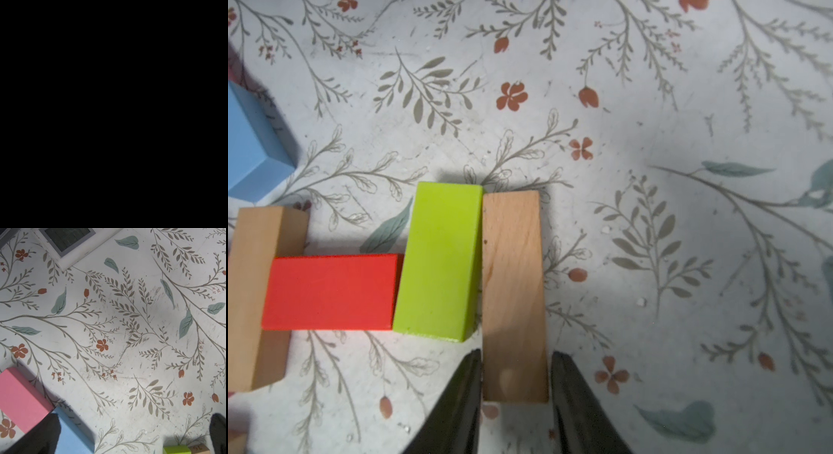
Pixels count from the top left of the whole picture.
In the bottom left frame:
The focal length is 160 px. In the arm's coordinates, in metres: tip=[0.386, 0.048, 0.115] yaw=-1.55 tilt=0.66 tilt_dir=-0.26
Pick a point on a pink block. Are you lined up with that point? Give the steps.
Pink block: at (18, 400)
Where the gripper would land if lowered vertically: (117, 389)
Error right in the image ≈ -0.100 m
Error up in the image ≈ -0.003 m
Image right, in the arm's axes = (cos(yaw), sin(yaw)) = (cos(-1.55), sin(-1.55)) = (0.021, -1.000)
Image up, in the arm's axes = (-sin(yaw), cos(yaw)) = (1.000, 0.021)
Move = error right × image right + error up × image up = -0.100 × (0.021, -1.000) + (-0.003) × (1.000, 0.021) = (-0.005, 0.100) m
New position = tip + move = (0.386, 0.048) + (-0.005, 0.100) = (0.381, 0.148) m
Distance to move = √((-0.005)² + 0.100²) = 0.100 m
Lined up (within 0.02 m)? 0.100 ≥ 0.02, so no
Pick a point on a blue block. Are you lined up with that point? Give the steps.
Blue block: at (74, 444)
Where the gripper would land if lowered vertically: (117, 389)
Error right in the image ≈ -0.045 m
Error up in the image ≈ -0.047 m
Image right, in the arm's axes = (cos(yaw), sin(yaw)) = (cos(-1.55), sin(-1.55)) = (0.021, -1.000)
Image up, in the arm's axes = (-sin(yaw), cos(yaw)) = (1.000, 0.021)
Move = error right × image right + error up × image up = -0.045 × (0.021, -1.000) + (-0.047) × (1.000, 0.021) = (-0.048, 0.044) m
New position = tip + move = (0.386, 0.048) + (-0.048, 0.044) = (0.338, 0.092) m
Distance to move = √((-0.048)² + 0.044²) = 0.065 m
Lined up (within 0.02 m)? 0.065 ≥ 0.02, so no
